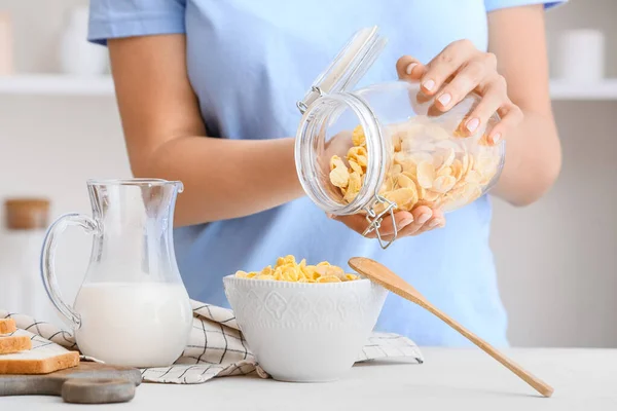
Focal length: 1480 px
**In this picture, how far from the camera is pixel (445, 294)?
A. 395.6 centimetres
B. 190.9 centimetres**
B.

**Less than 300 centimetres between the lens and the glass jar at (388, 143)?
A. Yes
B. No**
A.

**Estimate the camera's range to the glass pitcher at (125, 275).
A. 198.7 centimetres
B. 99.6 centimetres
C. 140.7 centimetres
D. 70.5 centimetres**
C.

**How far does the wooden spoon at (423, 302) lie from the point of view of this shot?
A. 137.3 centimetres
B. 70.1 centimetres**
A.

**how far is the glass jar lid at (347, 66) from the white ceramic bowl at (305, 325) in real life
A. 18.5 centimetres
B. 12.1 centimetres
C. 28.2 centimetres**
C.

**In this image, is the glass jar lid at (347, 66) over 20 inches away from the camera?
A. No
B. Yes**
B.

